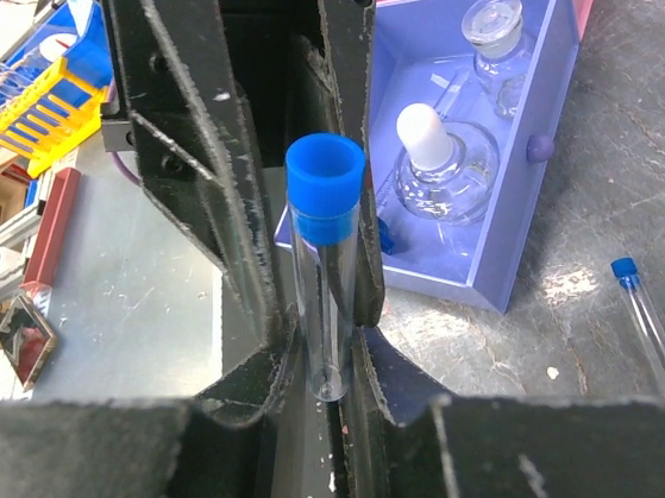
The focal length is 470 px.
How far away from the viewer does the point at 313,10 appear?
0.12 metres

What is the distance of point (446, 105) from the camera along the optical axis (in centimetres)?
40.7

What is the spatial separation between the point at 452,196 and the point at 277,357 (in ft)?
0.81

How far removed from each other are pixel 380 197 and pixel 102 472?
38.9 centimetres

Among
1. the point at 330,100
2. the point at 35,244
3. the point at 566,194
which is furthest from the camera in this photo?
the point at 35,244

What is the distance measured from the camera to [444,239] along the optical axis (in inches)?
14.23

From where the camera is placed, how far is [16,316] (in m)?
0.70

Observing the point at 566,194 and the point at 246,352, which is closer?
the point at 566,194

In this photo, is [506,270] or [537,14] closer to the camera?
[506,270]

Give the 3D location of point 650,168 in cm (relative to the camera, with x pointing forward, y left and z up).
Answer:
(30.2, -20.9, 5.3)

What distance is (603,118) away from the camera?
1.086 feet

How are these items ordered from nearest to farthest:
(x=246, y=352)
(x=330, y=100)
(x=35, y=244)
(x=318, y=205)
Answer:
(x=318, y=205)
(x=330, y=100)
(x=246, y=352)
(x=35, y=244)

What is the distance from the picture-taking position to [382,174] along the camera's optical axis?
42.0 centimetres

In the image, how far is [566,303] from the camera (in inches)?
11.91

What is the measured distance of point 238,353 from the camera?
1.447 ft

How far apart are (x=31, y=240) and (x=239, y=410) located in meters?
0.88

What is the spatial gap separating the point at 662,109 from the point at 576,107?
5.4 centimetres

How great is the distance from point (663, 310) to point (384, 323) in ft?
0.61

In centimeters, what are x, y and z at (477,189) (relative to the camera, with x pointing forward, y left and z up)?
(31.2, -9.8, 4.0)

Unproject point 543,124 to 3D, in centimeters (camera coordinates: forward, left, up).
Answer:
(32.4, -14.8, 8.8)

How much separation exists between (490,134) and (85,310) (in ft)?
1.82

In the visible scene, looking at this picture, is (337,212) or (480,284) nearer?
(337,212)

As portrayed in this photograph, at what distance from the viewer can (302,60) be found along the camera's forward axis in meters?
0.13
